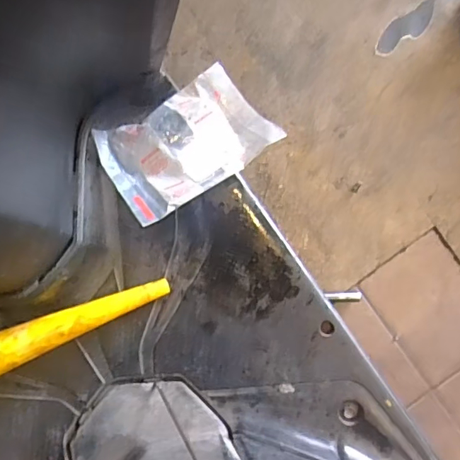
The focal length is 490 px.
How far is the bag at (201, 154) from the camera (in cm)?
41.2
